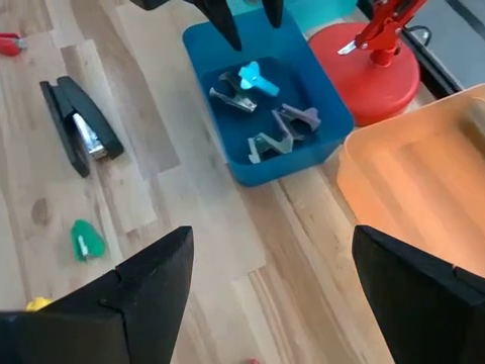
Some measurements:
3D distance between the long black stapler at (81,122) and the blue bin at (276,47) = 25.1 cm
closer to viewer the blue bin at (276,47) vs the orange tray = the orange tray
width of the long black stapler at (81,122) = 4.8 cm
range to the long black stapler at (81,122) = 35.8 cm
